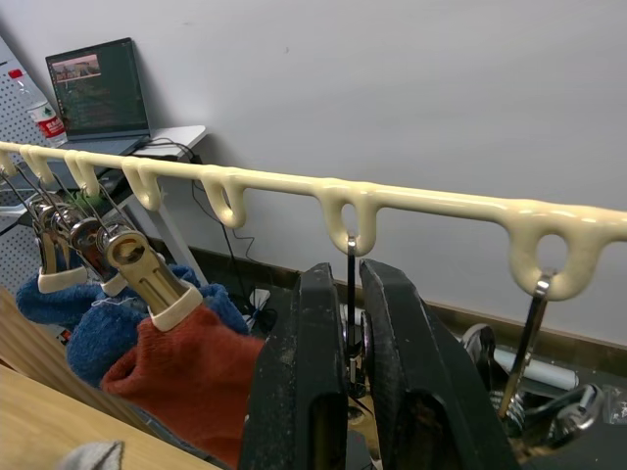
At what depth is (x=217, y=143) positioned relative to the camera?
101.7cm

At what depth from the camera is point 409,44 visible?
2.118 ft

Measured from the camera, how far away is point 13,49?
117.3 centimetres

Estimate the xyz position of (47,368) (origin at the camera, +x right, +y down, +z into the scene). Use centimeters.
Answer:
(-30.0, 15.2, 42.0)

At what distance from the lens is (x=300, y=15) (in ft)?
2.315

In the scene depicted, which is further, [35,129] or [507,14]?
[35,129]

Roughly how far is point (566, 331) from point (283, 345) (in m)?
1.026

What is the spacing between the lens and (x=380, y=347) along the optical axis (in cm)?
7.2

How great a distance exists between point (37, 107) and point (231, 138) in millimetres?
640

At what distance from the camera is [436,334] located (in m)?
0.069

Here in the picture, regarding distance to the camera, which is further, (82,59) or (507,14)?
(82,59)

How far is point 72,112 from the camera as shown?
1.128m

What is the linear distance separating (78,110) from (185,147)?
0.454 m

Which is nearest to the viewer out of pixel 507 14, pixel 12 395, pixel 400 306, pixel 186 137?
pixel 400 306

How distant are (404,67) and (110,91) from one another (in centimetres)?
81.1

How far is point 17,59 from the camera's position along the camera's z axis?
1181mm

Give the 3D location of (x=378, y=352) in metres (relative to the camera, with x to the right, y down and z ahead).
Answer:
(0.012, 0.023, 0.072)

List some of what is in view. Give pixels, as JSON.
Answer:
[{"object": "silver clip", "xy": [349, 256]}]
